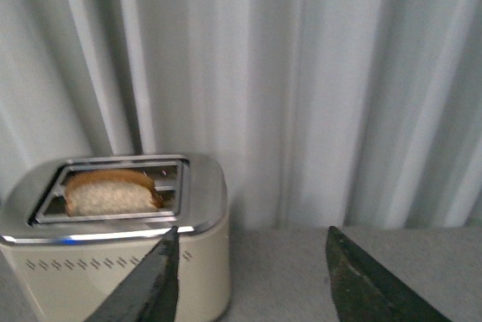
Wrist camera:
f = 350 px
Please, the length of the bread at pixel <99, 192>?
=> Around 9.1 centimetres, longest side.
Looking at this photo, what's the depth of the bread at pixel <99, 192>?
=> 34.8 centimetres.
